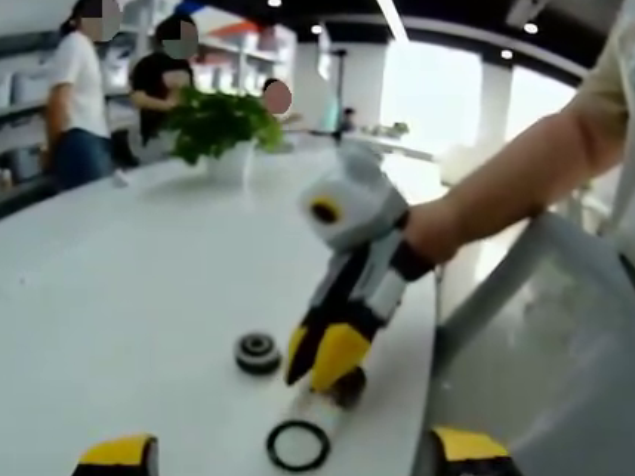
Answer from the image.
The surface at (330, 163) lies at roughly one hundred thirty-six centimetres from the camera.
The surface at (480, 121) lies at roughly four hundred thirty-eight centimetres from the camera.
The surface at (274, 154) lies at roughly one hundred fifty-two centimetres from the camera.
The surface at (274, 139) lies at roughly eighty-eight centimetres from the camera.
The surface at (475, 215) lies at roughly twenty-seven centimetres from the camera.
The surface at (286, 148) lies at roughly one hundred fifty-six centimetres from the camera.
